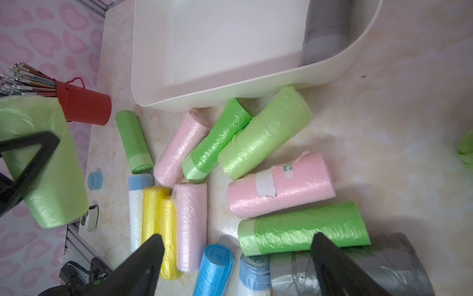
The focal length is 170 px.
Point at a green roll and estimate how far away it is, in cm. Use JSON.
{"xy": [286, 114], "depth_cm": 19.7}
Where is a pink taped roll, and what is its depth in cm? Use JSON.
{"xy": [189, 194], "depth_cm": 27.0}
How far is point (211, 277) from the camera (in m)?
0.25
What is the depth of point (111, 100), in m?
0.50
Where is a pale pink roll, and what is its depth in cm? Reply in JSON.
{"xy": [298, 182], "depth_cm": 18.8}
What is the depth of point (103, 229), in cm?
48.0
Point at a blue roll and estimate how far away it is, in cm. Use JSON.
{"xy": [217, 262], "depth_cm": 25.0}
